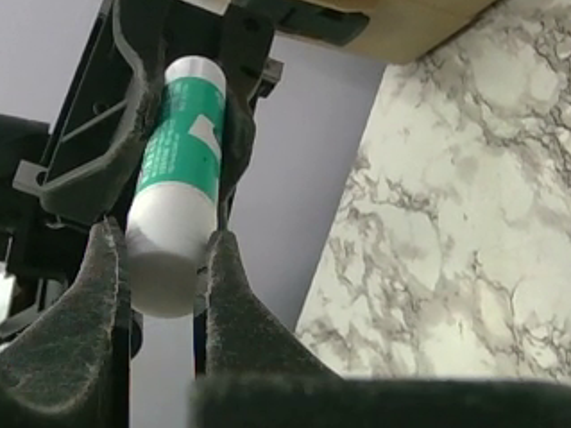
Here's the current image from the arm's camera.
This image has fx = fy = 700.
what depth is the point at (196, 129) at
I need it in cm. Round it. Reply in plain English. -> From where the picture was taken, the point at (196, 129) is about 17 cm away.
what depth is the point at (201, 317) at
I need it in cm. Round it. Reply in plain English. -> From where the picture was taken, the point at (201, 317) is about 10 cm away.
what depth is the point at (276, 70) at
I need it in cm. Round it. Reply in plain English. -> From where the picture was taken, the point at (276, 70) is about 29 cm away.
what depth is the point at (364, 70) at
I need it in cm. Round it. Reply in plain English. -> From where the picture was taken, the point at (364, 70) is about 78 cm away.
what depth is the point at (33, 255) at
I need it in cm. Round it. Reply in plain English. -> From where the picture was taken, the point at (33, 255) is about 34 cm away.
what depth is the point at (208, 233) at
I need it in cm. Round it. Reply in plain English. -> From where the picture was taken, the point at (208, 233) is about 15 cm away.
